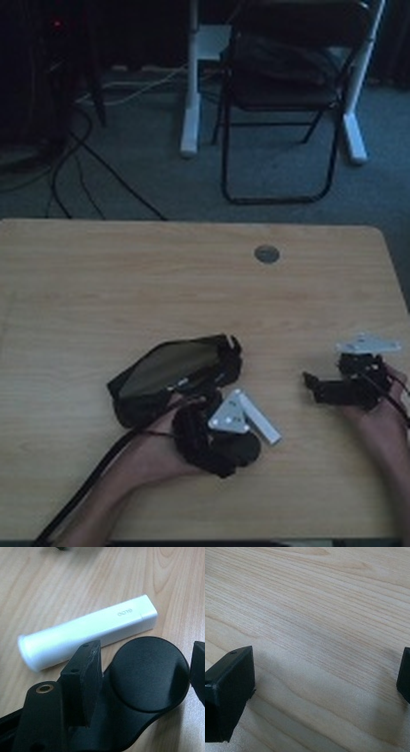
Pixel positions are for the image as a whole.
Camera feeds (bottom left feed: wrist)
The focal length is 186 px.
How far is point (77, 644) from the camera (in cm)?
12.0
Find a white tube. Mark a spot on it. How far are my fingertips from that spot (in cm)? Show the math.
Where the fingertips would meet: pixel (145, 662), depth ≈ 11.4 cm
White tube: pixel (85, 631), depth ≈ 12.0 cm
Forward = object depth − fingertip depth = 12.0 − 11.4 = 0.6 cm
Right of the fingertips ≈ -3.8 cm
Down from the fingertips ≈ -2.0 cm
Total distance = √(forward² + right² + down²) = √(0.6² + (-3.8)² + (-2.0)²) = 4.3 cm
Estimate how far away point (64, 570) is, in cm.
17.1
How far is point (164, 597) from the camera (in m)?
0.15
